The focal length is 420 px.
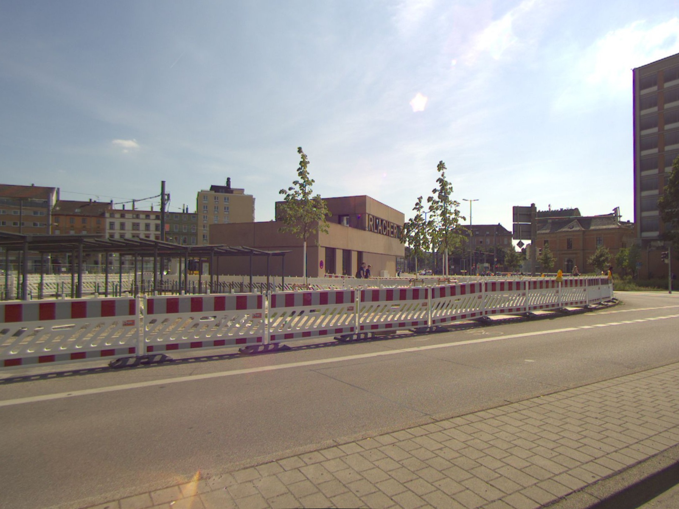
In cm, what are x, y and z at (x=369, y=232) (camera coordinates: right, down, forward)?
(266, -191, 3714)

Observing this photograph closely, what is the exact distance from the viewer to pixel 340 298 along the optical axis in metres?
8.97

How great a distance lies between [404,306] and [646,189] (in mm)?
82029

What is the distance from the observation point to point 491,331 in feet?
30.5

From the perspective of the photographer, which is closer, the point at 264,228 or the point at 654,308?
the point at 654,308

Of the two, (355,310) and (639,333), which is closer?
(639,333)

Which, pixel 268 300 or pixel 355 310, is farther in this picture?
pixel 355 310

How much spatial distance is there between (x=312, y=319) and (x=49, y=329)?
707 centimetres

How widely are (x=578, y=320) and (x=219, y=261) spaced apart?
2446 centimetres

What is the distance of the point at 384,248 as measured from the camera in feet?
135

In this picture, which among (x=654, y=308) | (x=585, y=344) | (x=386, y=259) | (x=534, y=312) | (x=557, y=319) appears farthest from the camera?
(x=386, y=259)

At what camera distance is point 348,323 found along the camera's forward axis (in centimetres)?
913

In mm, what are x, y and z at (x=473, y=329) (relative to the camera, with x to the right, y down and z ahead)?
(3127, 1688, 9845)

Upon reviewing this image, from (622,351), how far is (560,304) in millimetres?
7625

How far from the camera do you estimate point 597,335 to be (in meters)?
8.76

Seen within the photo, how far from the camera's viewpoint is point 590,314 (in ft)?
42.2

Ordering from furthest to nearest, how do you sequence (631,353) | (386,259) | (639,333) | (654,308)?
(386,259)
(654,308)
(639,333)
(631,353)

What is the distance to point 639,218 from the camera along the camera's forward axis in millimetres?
78119

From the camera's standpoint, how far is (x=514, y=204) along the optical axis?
30.8m

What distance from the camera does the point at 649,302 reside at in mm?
17165

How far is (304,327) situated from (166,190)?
74.8 feet

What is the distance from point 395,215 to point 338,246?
16.0 metres

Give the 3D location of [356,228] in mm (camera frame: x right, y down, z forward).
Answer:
(1383, -2026, 34202)
